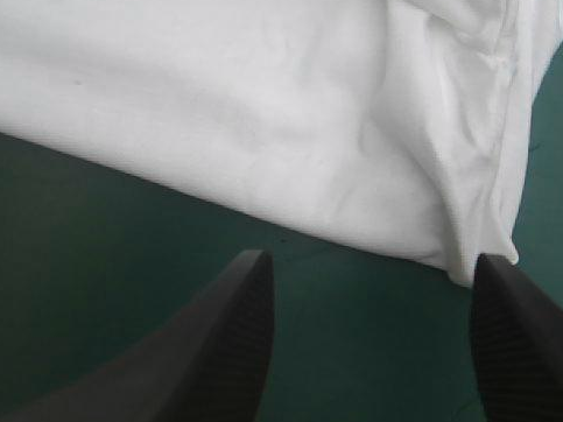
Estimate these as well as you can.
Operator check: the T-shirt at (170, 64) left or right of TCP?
left
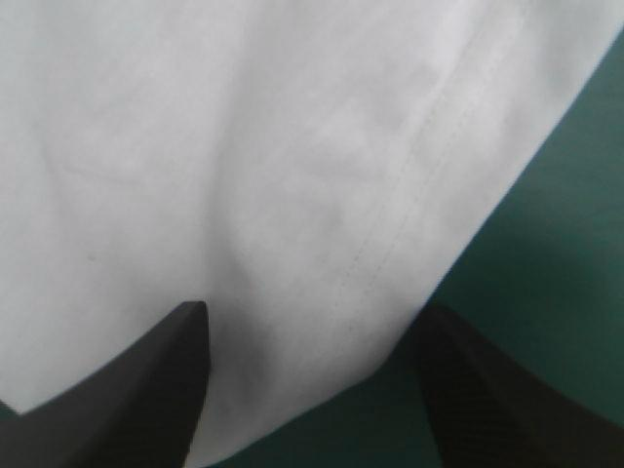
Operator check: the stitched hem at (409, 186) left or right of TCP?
right
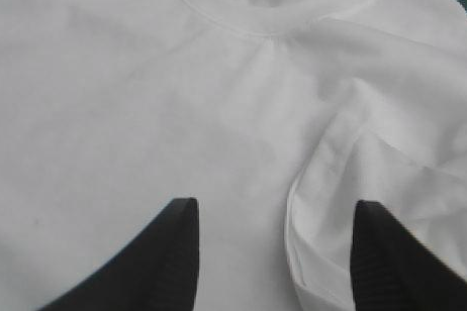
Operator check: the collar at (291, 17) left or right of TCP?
right
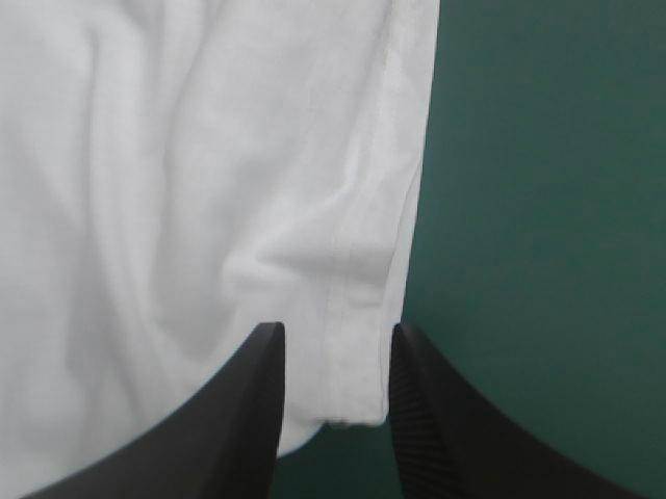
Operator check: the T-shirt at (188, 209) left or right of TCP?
left
